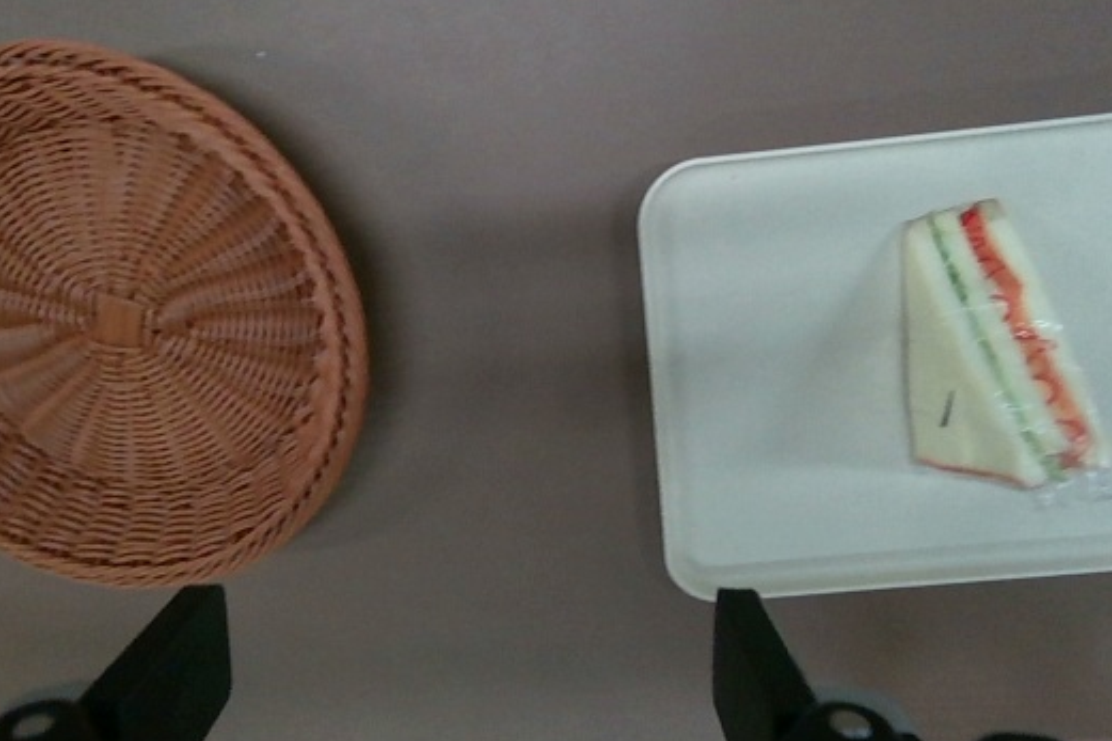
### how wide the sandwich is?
about 7.9 cm

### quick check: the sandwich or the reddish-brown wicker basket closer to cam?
the sandwich

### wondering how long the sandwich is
about 14.3 cm

